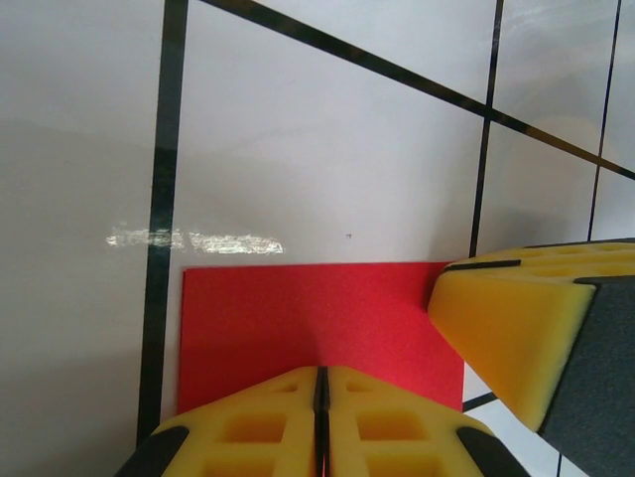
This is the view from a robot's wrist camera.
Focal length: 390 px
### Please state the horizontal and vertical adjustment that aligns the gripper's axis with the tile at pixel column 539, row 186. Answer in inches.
You'd move 3 in to the right and 1 in up.

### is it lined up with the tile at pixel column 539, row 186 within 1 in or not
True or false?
False

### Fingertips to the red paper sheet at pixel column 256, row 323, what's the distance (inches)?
Roughly 1 in.

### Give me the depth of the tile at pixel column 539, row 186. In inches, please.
I'd estimate 6 in.

